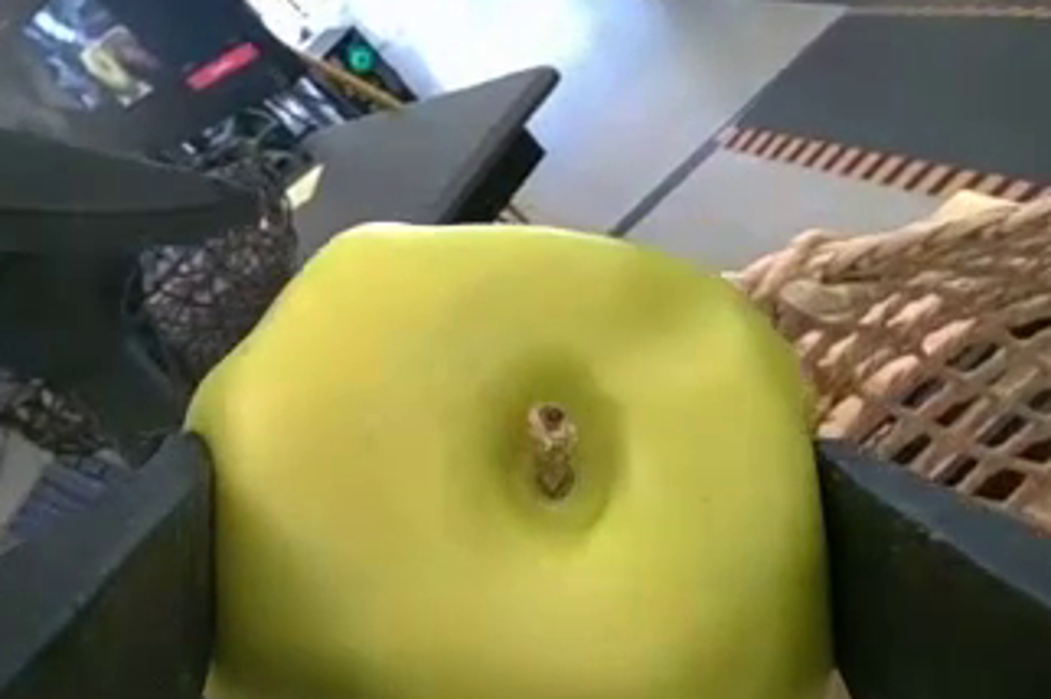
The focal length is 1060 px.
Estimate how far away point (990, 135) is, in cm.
192.4
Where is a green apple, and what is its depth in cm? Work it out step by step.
Pixel: (523, 645)
Edge pixels: (220, 570), (819, 527)
Apparent size = sqrt((819 - 220)^2 + (570 - 527)^2) = 601 px
True size: about 5.6 cm
Distance = focal length * true size / apparent size = 1060 * 5.6 / 601 = 9.9 cm
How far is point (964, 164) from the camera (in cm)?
191.3
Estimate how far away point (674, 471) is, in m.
0.100
